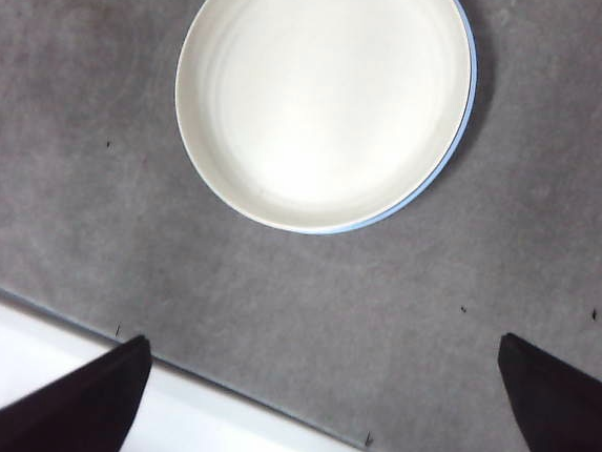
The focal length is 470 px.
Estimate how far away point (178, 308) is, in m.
0.375
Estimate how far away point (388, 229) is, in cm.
32.9
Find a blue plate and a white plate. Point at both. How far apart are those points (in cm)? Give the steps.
Blue plate: pixel (464, 100), depth ≈ 30.4 cm
White plate: pixel (322, 100), depth ≈ 34.5 cm
Gap in the image plane ≈ 9.2 cm
Depth gap = 34.5 - 30.4 = 4.1 cm
Total distance = √(gap in the image plane² + depth gap²) = √(9.2² + 4.1²) = 10.1 cm
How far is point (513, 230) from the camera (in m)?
0.302
